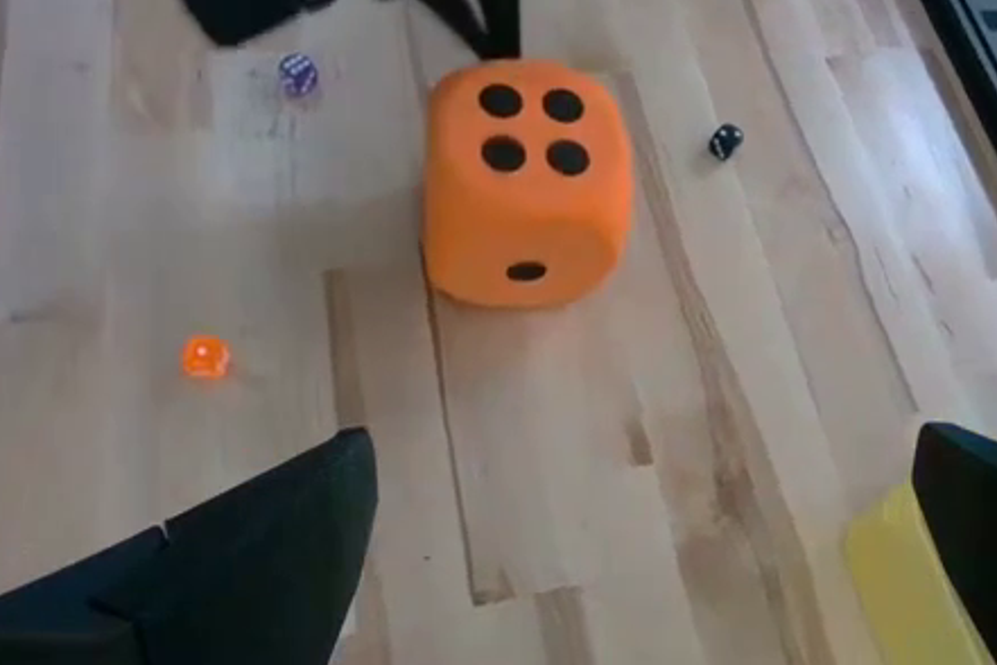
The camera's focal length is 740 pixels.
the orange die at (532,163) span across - 7.5 centimeters
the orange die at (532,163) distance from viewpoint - 26.2 centimeters
